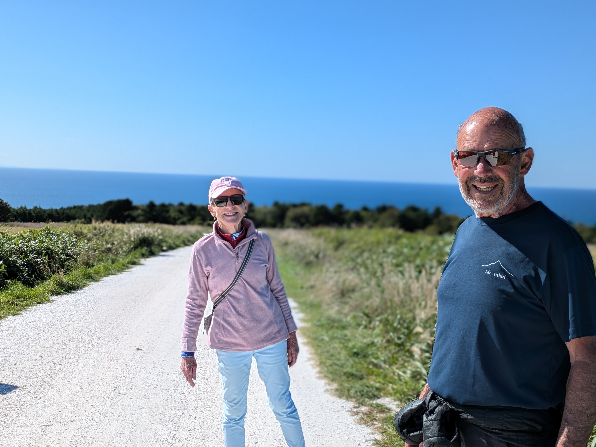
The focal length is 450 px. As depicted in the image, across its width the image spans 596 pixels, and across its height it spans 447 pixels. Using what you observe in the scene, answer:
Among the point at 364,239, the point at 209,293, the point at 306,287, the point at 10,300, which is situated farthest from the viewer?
the point at 364,239

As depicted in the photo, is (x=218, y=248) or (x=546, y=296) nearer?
(x=546, y=296)

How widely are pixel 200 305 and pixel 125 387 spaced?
2.65ft

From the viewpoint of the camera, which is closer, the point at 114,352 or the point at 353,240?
the point at 114,352

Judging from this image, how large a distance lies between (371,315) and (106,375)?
18.3 feet

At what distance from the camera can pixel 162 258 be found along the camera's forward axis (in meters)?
4.52

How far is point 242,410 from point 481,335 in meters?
1.58

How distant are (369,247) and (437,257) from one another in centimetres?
343

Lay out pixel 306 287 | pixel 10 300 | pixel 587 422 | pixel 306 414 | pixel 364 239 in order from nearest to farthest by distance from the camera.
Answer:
1. pixel 587 422
2. pixel 10 300
3. pixel 306 414
4. pixel 306 287
5. pixel 364 239

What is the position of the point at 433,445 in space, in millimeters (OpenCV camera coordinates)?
(620, 1018, 2062)

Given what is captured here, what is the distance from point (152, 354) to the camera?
3386 millimetres

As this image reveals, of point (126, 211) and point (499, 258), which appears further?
point (126, 211)

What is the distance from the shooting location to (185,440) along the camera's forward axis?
10.1 ft

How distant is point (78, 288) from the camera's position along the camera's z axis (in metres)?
3.13

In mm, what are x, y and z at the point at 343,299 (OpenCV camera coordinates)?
(957, 1587, 9392)

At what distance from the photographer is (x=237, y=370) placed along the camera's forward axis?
2805 mm

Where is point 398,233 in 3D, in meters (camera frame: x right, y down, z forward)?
(3.30, 0.35, 14.77)

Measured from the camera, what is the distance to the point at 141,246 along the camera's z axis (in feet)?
14.4

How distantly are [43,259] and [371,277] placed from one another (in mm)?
8430

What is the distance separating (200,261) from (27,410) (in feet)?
4.02

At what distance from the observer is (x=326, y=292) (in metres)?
9.87

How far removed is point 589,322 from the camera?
1.72 meters

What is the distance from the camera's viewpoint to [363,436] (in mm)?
3907
